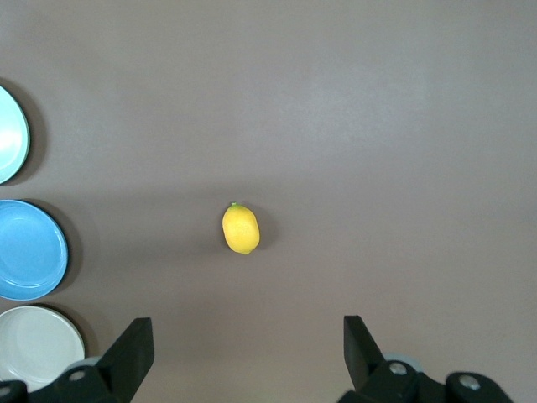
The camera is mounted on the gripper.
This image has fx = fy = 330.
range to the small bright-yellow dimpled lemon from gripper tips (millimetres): 389
